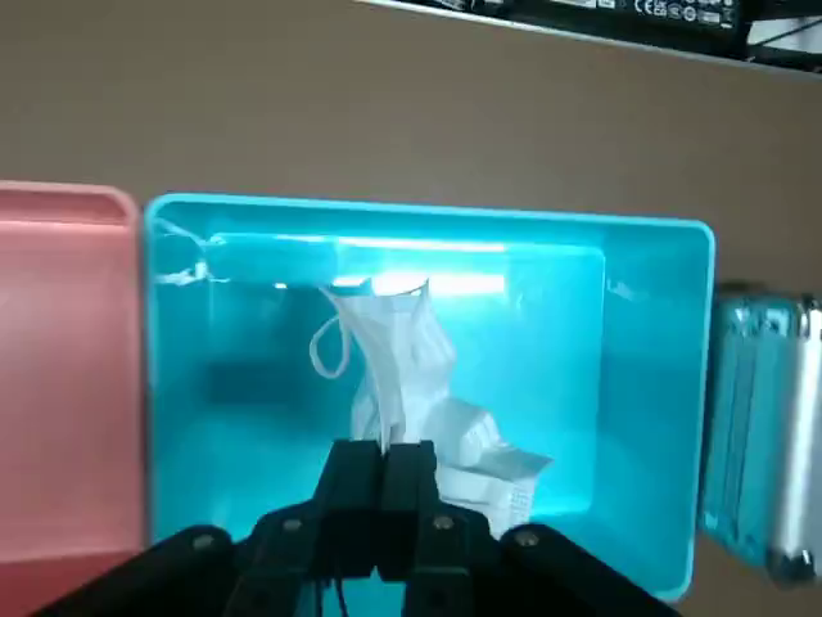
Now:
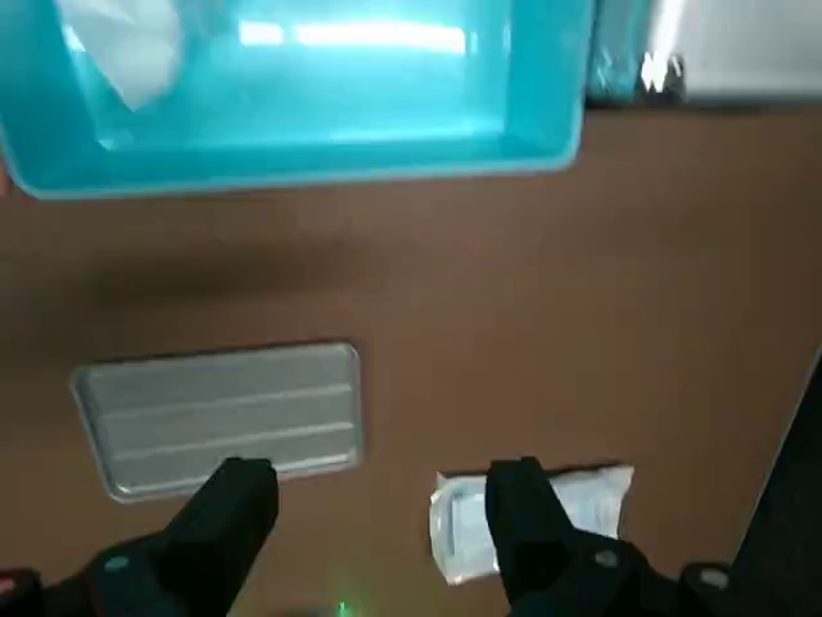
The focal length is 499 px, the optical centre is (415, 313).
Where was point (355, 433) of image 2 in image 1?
out of view
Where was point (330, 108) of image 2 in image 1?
hidden
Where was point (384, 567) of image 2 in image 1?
out of view
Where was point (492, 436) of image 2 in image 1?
out of view
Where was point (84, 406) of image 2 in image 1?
out of view
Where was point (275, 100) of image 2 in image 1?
hidden
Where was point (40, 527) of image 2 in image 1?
out of view
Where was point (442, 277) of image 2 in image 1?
out of view
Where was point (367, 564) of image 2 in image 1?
out of view
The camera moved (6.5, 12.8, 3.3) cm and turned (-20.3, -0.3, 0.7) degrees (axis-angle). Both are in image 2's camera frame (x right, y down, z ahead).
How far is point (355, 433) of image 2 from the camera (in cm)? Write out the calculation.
In image 1: out of view, so can't triangulate
Depth by eye ≈ 48.4 cm
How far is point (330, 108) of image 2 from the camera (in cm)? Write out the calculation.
In image 1: hidden, so can't triangulate
Depth by eye ≈ 36.1 cm
